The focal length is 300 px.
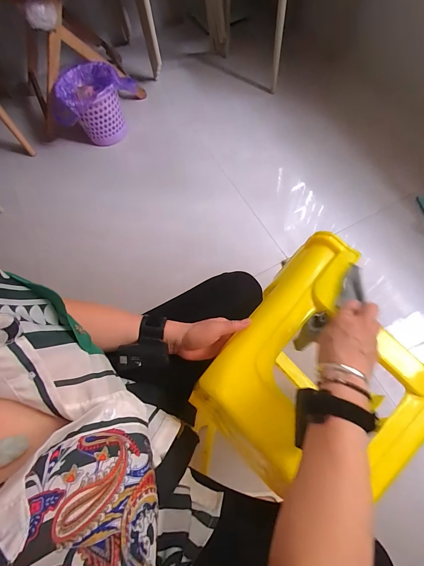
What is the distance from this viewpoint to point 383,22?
4.062 feet

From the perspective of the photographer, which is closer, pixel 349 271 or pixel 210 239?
pixel 349 271

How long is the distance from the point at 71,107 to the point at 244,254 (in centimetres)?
79.2

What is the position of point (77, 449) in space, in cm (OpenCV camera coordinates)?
(-10.1, 12.5, 22.2)

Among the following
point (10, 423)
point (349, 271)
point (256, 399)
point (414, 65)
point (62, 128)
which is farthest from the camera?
point (414, 65)

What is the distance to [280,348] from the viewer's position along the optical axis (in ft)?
1.337

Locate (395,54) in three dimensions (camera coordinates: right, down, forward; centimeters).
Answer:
(81.1, -100.7, 130.6)

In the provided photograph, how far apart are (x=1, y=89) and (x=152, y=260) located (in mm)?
1190

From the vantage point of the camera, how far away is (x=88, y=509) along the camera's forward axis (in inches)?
7.76

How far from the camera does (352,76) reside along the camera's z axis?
1.439 meters

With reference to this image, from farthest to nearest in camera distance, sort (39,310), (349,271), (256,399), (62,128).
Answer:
1. (62,128)
2. (349,271)
3. (256,399)
4. (39,310)

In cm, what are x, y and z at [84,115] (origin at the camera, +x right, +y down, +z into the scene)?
(-45.6, -60.0, 105.8)

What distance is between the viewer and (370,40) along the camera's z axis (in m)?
1.302

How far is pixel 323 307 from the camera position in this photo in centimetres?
42.6

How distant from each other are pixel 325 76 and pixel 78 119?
118.5 centimetres

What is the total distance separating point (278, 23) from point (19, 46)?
1047 millimetres

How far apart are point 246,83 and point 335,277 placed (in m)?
1.238

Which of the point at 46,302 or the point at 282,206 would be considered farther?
the point at 282,206

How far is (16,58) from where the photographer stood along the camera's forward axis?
1250mm

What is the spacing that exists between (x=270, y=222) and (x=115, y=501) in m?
1.571

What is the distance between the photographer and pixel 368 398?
315 mm

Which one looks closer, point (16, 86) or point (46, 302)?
point (46, 302)

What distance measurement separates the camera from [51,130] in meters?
1.198
